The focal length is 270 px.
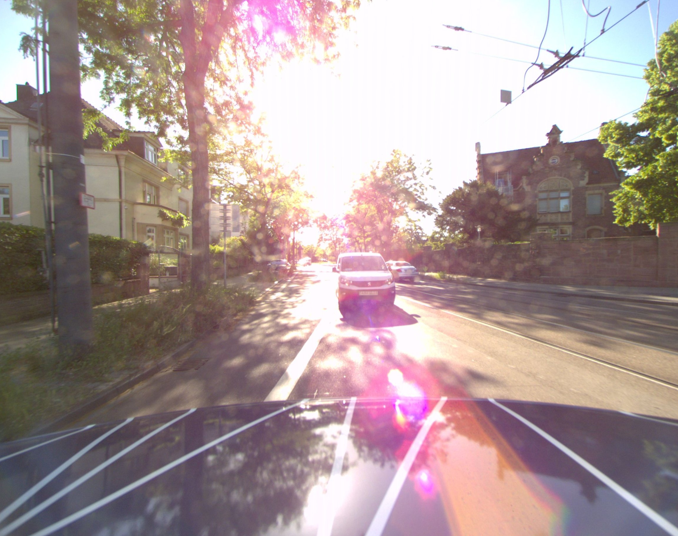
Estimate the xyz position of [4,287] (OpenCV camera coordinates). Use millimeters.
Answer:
(-7101, 400, 6144)

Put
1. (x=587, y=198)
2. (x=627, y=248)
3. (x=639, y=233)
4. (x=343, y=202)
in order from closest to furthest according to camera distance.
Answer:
(x=627, y=248), (x=343, y=202), (x=587, y=198), (x=639, y=233)

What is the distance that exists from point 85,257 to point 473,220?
27.5 meters

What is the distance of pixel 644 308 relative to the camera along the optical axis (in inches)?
322

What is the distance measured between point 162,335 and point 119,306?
1.72m

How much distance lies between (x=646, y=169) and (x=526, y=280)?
32.4ft

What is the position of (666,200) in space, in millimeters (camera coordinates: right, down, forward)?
(20835, -4256, 15680)

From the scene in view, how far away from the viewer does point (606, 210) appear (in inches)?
1270

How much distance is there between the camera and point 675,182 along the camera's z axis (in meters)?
15.3

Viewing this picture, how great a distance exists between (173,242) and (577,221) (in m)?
42.8

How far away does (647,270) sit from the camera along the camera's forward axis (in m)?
10.7

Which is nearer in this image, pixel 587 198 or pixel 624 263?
pixel 624 263

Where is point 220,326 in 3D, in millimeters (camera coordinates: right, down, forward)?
(-2669, 1324, 6270)

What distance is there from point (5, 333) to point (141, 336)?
3.50m

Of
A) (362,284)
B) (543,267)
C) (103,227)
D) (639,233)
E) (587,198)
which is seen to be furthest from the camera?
(639,233)

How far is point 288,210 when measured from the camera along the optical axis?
2164cm

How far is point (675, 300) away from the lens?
8504mm

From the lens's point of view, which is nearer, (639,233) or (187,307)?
(187,307)

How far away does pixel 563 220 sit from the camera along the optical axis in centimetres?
3131

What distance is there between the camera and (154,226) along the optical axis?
61.9 feet

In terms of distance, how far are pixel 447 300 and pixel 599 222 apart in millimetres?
37710

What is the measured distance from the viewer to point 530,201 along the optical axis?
3263 cm
